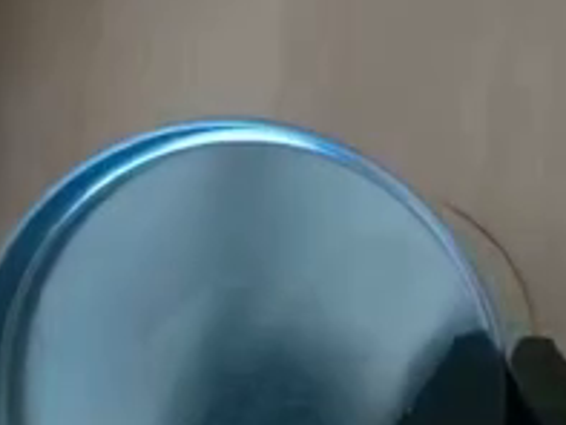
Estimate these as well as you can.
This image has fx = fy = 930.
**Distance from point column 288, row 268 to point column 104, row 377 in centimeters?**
2.7

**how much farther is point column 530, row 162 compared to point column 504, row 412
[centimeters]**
11.0

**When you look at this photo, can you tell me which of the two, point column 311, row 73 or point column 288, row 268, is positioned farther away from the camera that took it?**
point column 311, row 73

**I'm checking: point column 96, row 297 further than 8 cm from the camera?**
Yes.

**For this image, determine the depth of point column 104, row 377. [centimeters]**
12.0

